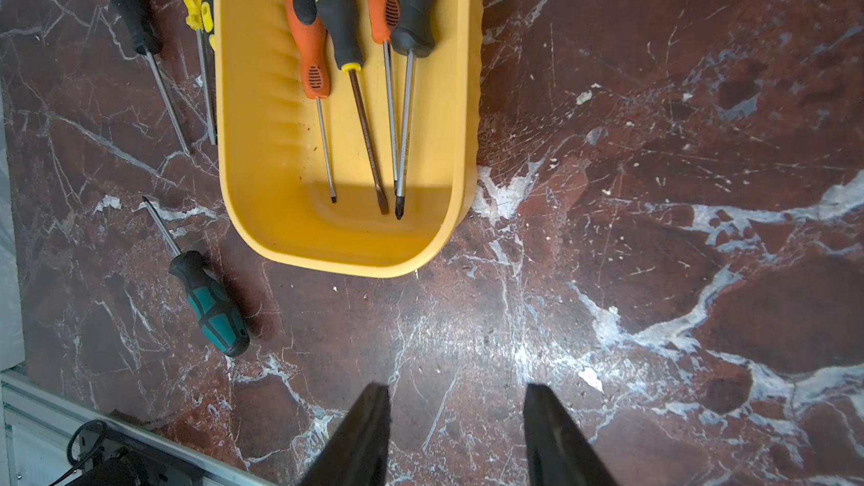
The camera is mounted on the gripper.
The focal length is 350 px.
Is the green-handled screwdriver at 219,315 in the direction the gripper goes when it moves right in the camera image?
1: yes
2: no
Answer: 2
Relative to the orange screwdriver at 308,29, does the gripper go away from or toward it when sliding slightly left in the camera's view?
1: toward
2: away from
Answer: 1
Should a rope on the green-handled screwdriver at 219,315 be pulled leftwards to centre it in the frame?
1: no
2: yes
Answer: 1
In the camera image, which side of the orange screwdriver at 308,29, right or left, is the one farther from the gripper?
1: left
2: right
Answer: 1
To drag a selection box from the center of the green-handled screwdriver at 219,315 to the center of the orange screwdriver at 308,29 in top-origin pixel coordinates, would the y displacement be negative or positive?
1: positive
2: negative
Answer: 2
